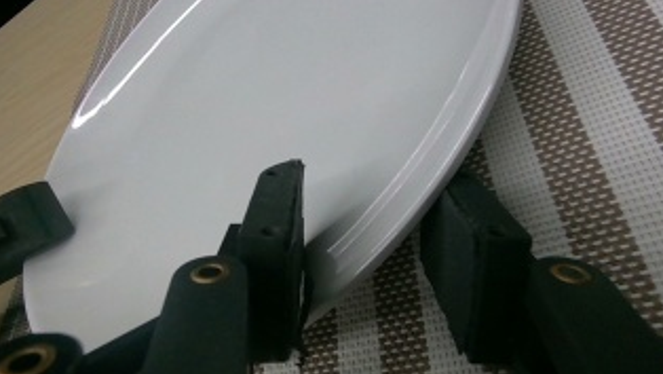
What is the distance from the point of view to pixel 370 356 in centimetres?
10.9

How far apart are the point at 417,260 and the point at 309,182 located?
3.4cm

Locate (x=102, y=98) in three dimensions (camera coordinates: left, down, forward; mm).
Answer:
(111, -43, 219)

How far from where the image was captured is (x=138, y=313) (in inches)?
5.26

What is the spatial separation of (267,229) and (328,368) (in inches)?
2.20

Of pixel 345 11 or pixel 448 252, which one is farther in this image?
pixel 345 11

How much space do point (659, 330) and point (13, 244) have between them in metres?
0.191

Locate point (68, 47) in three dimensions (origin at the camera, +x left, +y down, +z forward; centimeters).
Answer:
(19.6, -10.4, 33.4)

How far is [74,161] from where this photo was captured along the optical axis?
0.203 metres

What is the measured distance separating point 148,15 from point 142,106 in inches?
1.89

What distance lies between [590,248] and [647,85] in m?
0.040

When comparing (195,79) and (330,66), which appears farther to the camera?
(195,79)

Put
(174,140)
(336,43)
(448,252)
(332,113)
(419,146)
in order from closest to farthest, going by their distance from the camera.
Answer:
1. (448,252)
2. (419,146)
3. (332,113)
4. (336,43)
5. (174,140)

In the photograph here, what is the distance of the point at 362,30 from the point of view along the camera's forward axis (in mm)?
148

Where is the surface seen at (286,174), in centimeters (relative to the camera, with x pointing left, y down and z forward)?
(0.9, -0.3, 8.9)

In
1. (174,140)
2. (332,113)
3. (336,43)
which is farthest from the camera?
(174,140)

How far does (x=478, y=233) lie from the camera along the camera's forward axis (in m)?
0.069

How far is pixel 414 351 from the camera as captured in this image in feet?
0.340

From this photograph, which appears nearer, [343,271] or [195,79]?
[343,271]

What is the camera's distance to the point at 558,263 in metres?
0.069

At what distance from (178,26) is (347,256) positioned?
18.2 centimetres

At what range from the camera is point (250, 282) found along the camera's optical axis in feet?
0.236

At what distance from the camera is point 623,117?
0.102 metres
